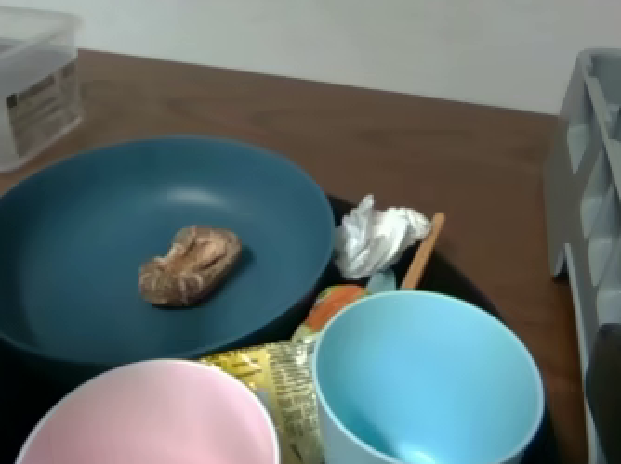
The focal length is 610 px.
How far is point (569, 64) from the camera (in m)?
0.554
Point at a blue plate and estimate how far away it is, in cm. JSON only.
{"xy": [90, 218], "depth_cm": 40.0}
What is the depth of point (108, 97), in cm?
61.5
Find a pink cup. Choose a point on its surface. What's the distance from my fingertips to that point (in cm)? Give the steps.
Where the fingertips would meet: pixel (279, 380), depth ≈ 9.5 cm
Pink cup: pixel (160, 431), depth ≈ 21.2 cm
Ahead = object depth − fingertip depth = 21.2 − 9.5 = 11.7 cm
Right of the fingertips ≈ -4.2 cm
Down from the fingertips ≈ 6.2 cm
Distance = √(ahead² + right² + down²) = √(11.7² + (-4.2)² + 6.2²) = 13.9 cm
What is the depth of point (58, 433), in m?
0.187
